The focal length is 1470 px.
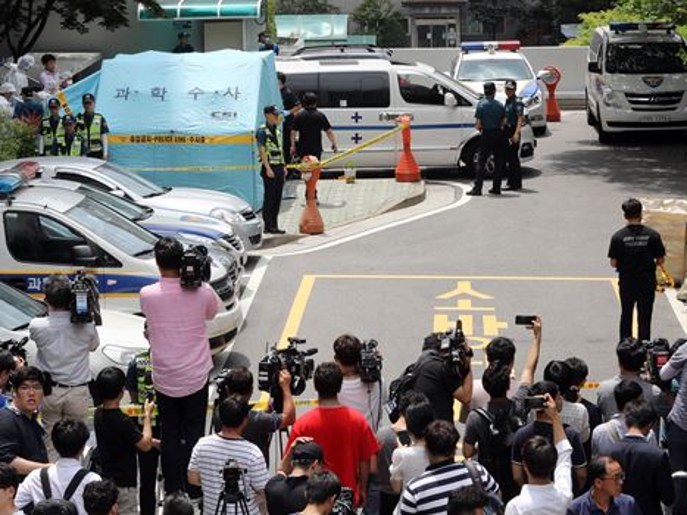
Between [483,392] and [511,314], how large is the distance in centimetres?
679

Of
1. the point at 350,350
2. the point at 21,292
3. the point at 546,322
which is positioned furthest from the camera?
the point at 546,322

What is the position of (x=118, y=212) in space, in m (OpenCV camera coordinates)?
(-2.45, -0.49, 16.04)

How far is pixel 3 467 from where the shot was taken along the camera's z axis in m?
7.63

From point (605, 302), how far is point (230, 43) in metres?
22.3

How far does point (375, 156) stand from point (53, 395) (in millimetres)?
14539

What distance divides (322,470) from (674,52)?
67.9 ft

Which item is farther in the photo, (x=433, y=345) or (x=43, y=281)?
(x=43, y=281)

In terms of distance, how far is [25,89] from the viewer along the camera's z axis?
23.7 m

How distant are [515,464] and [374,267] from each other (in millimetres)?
10470

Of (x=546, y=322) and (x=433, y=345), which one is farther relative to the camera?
(x=546, y=322)

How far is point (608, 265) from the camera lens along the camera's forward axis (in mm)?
18470

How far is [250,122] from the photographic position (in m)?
20.8

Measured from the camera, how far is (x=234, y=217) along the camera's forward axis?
18394mm

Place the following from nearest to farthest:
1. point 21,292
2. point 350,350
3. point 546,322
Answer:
point 350,350 < point 21,292 < point 546,322

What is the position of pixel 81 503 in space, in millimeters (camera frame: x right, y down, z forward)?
(-1384, 1302, 7780)

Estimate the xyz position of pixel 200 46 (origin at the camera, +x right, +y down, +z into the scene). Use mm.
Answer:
(-3723, -5508, 38435)

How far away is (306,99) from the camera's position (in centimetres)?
2173

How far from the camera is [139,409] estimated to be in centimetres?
1069

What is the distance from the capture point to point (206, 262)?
10491mm

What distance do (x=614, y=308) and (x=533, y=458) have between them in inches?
366

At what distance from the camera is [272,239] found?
20148mm

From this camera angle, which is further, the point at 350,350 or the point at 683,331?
the point at 683,331
